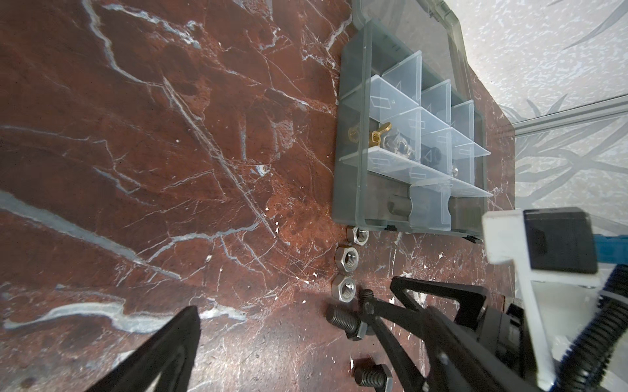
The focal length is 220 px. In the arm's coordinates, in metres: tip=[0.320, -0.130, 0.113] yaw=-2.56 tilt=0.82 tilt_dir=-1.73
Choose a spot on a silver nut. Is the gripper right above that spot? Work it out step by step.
Silver nut: at (343, 285)
Going straight down, the gripper lands at: (235, 274)
Error right in the image: about 0.116 m
Error up in the image: about -0.024 m
Image right, in the arm's axes = (cos(yaw), sin(yaw)) = (cos(-2.56), sin(-2.56)) = (-0.836, -0.549)
Image up, in the arm's axes = (-sin(yaw), cos(yaw)) = (0.549, -0.836)
Move = error right * image right + error up * image up = 0.116 * (-0.836, -0.549) + (-0.024) * (0.549, -0.836) = (-0.110, -0.044) m
Target = tip + move = (0.320, -0.130) + (-0.110, -0.044) = (0.210, -0.174) m
Distance to move = sqrt((-0.110)^2 + (-0.044)^2) = 0.118 m
Lined up (within 0.02 m)? 0.118 >= 0.02, so no
